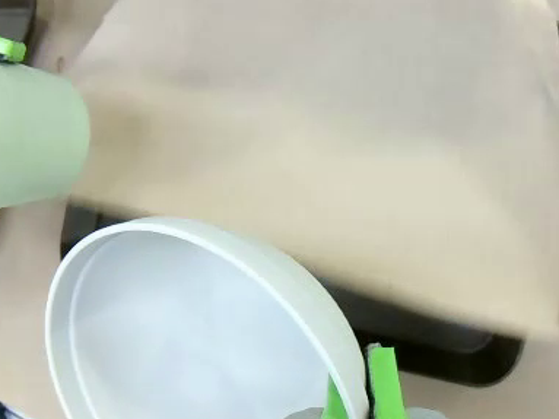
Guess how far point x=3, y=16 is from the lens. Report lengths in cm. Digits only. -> 54.1
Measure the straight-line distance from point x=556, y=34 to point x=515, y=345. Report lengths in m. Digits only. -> 0.240
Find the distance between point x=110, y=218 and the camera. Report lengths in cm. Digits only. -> 46.5
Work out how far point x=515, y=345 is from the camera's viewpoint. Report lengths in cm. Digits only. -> 34.4
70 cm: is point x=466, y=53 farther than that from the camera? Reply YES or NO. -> NO
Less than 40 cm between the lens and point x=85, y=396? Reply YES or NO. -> YES
